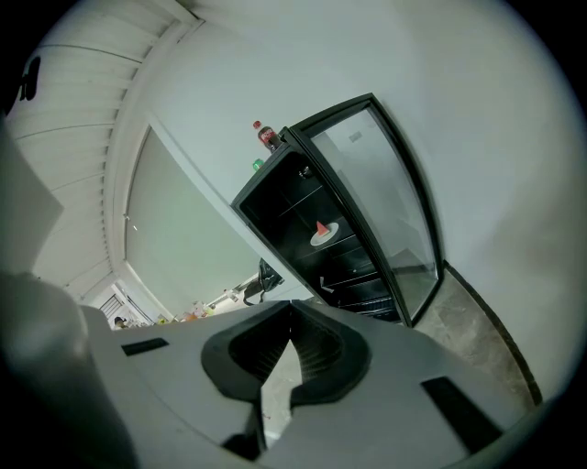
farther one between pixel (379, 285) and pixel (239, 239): pixel (239, 239)
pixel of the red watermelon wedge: (323, 232)
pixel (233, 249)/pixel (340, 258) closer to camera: pixel (340, 258)
